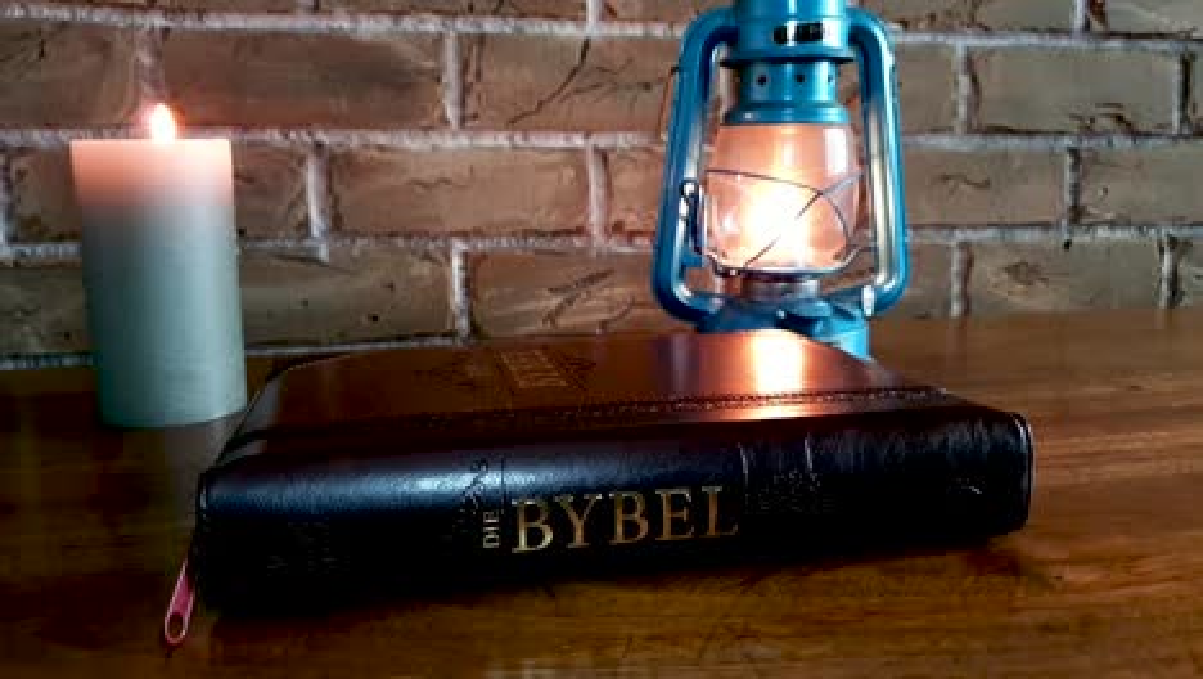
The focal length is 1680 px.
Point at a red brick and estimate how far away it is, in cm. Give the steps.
Position in the image: (304, 81)
Endpoints: (165, 75), (438, 83)
Size in the image = sqrt((438 - 165)^2 + (83 - 75)^2) = 273 px
True size: about 9.7 cm
Depth = focal length * true size / size in the image = 1680 * 9.7 / 273 = 59.7 cm
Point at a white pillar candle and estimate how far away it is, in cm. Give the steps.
Position in the image: (160, 276)
Endpoints: (155, 109), (176, 423)
Size in the image = sqrt((176 - 155)^2 + (423 - 109)^2) = 315 px
True size: about 9.0 cm
Depth = focal length * true size / size in the image = 1680 * 9.0 / 315 = 48.0 cm
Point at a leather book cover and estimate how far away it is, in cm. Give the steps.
Position in the image: (587, 464)
Endpoints: (201, 487), (1026, 433)
Size in the image = sqrt((1026 - 201)^2 + (487 - 433)^2) = 827 px
True size: about 18.8 cm
Depth = focal length * true size / size in the image = 1680 * 18.8 / 827 = 38.2 cm
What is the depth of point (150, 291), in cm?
47.6
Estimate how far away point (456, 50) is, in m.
0.611
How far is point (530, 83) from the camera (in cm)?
61.9
